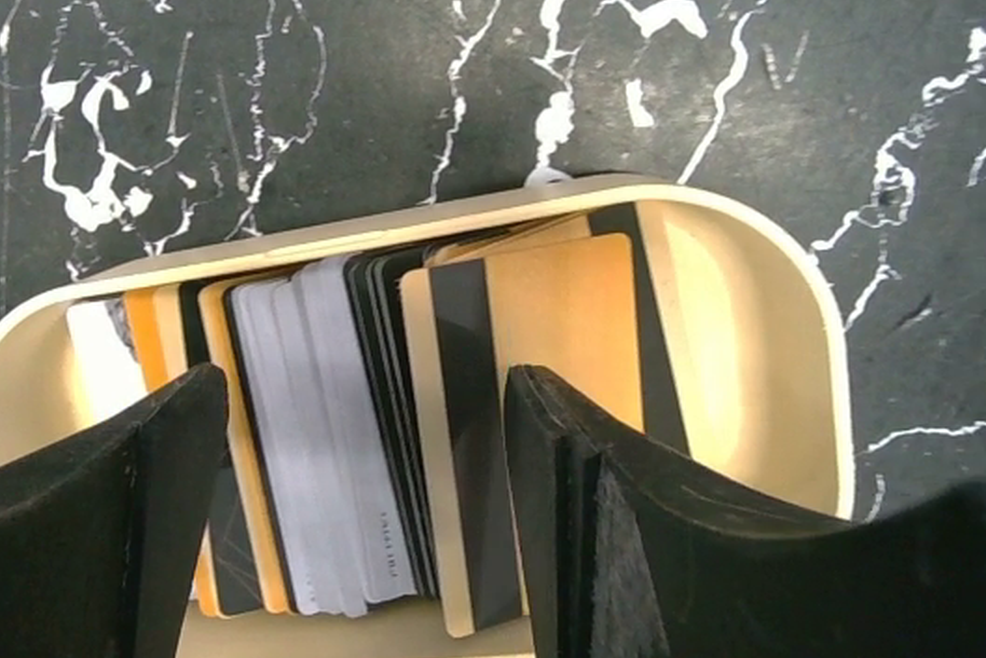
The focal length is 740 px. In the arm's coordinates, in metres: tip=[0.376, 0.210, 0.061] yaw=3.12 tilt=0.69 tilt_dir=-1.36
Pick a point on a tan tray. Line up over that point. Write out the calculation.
Tan tray: pixel (748, 310)
Where the gripper would land: (375, 358)
Offset right in the picture ≈ 0.083 m
Offset up in the picture ≈ 0.009 m
Picture right, in the arm's axes = (cos(yaw), sin(yaw)) = (cos(3.12), sin(3.12)) = (-1.000, 0.022)
Picture up, in the arm's axes = (-sin(yaw), cos(yaw)) = (-0.022, -1.000)
Move = offset right × picture right + offset up × picture up = 0.083 × (-1.000, 0.022) + 0.009 × (-0.022, -1.000) = (-0.083, -0.007) m
Goal = tip + move = (0.376, 0.210) + (-0.083, -0.007) = (0.293, 0.203) m
Length of the move = √((-0.083)² + (-0.007)²) = 0.083 m
Lined up before the move (within 0.02 m)? 0.083 ≥ 0.02, so no
